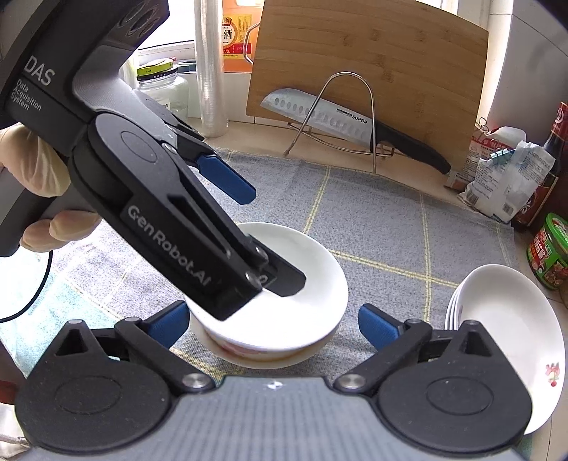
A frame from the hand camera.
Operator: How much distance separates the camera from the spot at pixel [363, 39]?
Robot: The depth is 28 centimeters.
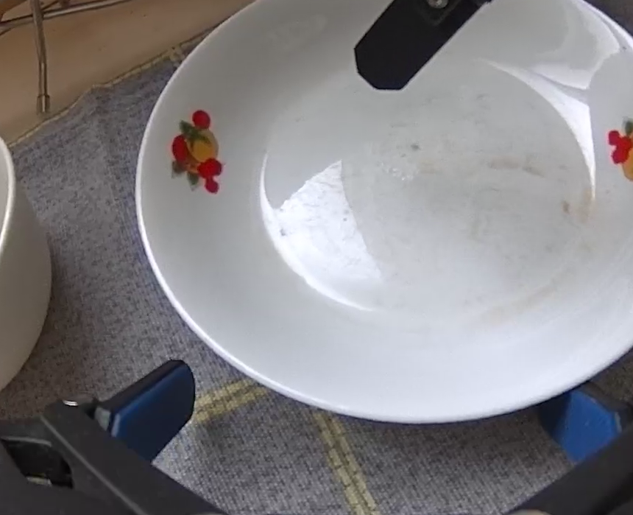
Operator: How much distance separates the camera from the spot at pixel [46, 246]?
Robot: The depth is 18 centimeters.
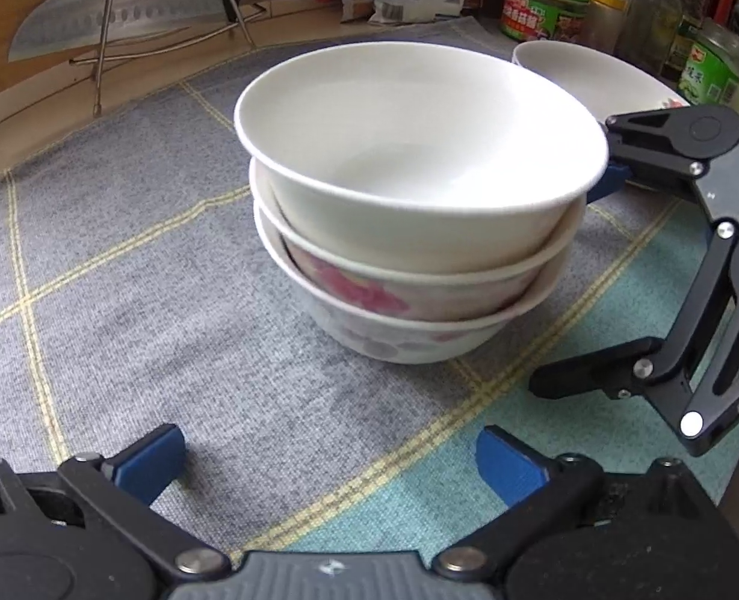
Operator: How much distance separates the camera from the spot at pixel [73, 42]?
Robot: The depth is 24 centimeters.
